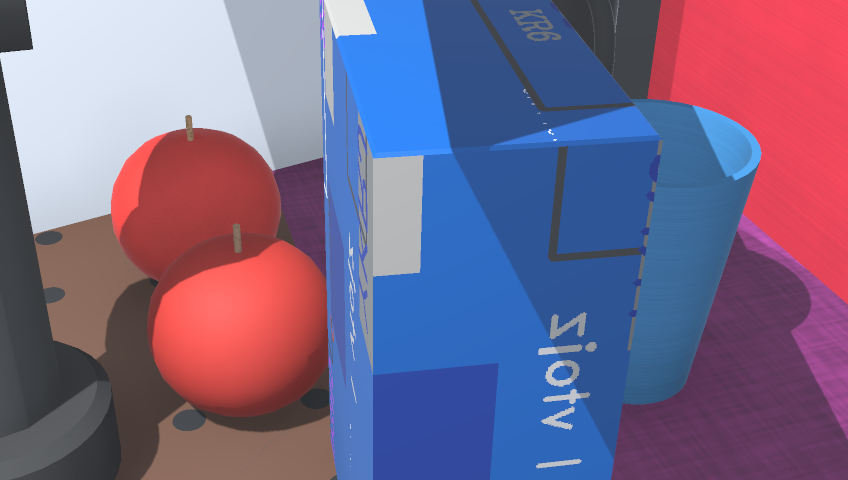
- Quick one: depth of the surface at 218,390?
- About 372 mm
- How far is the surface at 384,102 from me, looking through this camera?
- About 239 mm
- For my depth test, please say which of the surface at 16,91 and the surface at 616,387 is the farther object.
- The surface at 16,91
